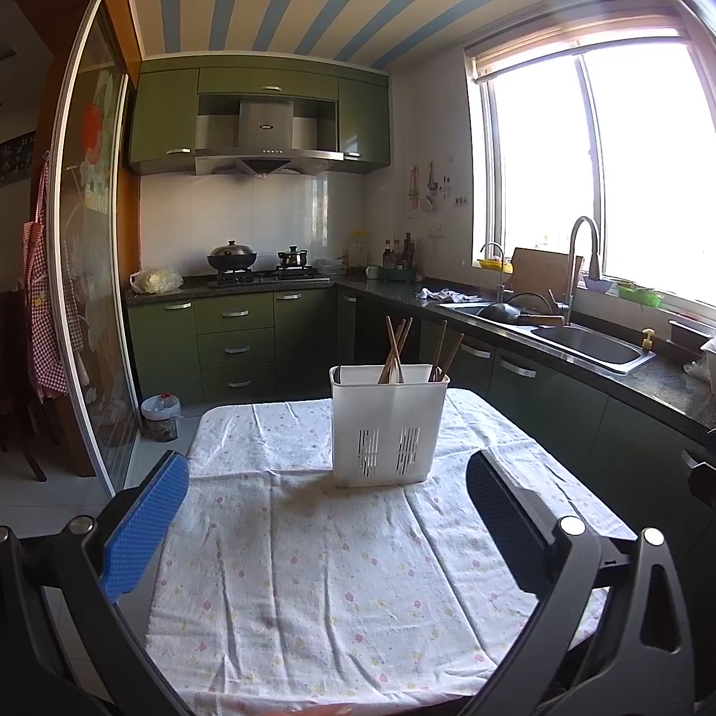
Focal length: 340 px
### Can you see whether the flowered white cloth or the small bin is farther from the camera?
The small bin sits farther back.

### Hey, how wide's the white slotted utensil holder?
The white slotted utensil holder: about 137 mm.

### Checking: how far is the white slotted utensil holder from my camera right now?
Looks like 409 mm.

